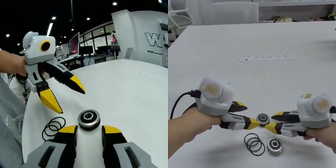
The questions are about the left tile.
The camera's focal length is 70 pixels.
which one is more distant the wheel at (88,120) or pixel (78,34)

pixel (78,34)

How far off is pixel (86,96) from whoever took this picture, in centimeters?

~22.5 centimeters

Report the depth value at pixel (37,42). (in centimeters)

~11.7 centimeters

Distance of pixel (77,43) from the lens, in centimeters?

~64.3 centimeters

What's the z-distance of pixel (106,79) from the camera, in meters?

~0.331 meters

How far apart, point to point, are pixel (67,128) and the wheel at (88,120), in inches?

~1.7 inches

